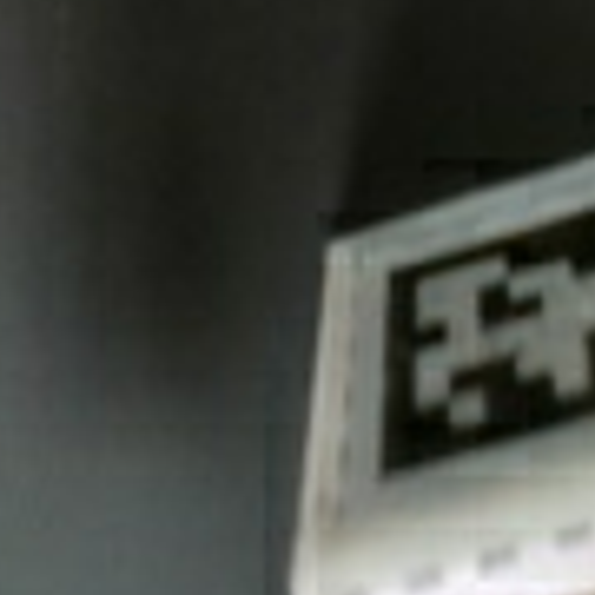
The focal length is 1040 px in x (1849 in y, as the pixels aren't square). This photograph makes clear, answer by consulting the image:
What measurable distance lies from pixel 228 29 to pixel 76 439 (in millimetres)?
27

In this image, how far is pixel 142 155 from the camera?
94mm

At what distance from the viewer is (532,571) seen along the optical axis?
65mm

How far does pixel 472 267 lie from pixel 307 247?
0.054 feet

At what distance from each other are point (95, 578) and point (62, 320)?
0.050 feet

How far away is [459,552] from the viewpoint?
0.214 feet

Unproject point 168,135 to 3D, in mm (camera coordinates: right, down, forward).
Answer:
(-11, -8, 93)

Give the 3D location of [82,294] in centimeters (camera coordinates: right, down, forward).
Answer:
(-1.9, 0.0, 9.7)

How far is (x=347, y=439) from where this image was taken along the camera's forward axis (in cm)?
7.4

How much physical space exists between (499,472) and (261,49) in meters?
0.034

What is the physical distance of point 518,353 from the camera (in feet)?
0.247

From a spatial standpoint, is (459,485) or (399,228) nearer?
(459,485)

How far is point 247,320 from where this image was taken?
9.6 centimetres

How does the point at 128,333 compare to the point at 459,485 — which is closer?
the point at 459,485

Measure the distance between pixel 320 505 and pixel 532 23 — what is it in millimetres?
33

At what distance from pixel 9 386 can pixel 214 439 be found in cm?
1.9

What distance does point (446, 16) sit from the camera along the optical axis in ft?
0.289

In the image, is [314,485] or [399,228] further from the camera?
[399,228]

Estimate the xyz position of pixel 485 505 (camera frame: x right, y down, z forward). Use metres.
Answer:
(0.012, 0.007, 0.065)

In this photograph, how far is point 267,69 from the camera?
9.1cm

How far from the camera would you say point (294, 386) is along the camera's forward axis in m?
0.097
